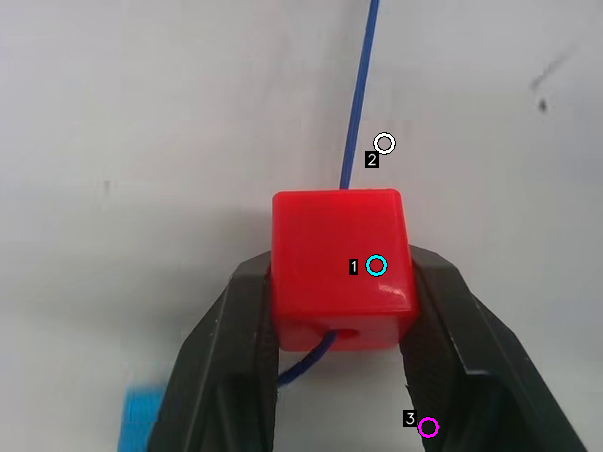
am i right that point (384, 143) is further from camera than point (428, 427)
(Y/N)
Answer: Y
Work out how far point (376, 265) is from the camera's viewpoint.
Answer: 7.5 centimeters
